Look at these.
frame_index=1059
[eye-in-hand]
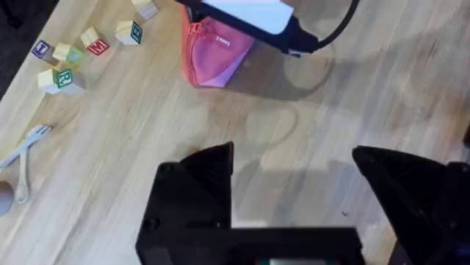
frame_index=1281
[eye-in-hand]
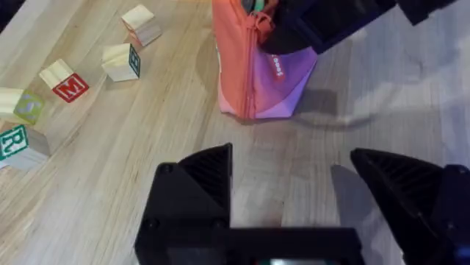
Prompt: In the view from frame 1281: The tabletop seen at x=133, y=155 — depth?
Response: 27.4 centimeters.

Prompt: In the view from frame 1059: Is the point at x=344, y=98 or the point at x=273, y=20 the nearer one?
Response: The point at x=273, y=20.

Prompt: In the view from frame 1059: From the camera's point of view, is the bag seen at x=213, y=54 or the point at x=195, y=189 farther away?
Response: The bag seen at x=213, y=54.

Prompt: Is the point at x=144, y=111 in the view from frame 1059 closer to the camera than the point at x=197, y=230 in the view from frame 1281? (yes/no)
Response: No.

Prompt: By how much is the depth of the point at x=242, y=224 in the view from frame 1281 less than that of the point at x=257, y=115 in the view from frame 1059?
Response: 16.5 centimeters.

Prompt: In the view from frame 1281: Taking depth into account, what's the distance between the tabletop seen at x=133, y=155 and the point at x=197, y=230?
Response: 18.6 centimeters.

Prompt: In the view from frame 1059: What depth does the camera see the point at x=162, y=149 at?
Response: 42.2 centimeters.

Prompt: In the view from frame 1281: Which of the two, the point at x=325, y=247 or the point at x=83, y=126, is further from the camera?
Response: The point at x=83, y=126.

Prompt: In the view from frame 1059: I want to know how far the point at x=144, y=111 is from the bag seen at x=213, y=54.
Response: 15.5 centimeters.

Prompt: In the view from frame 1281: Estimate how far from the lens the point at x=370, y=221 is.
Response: 23.1 centimeters.

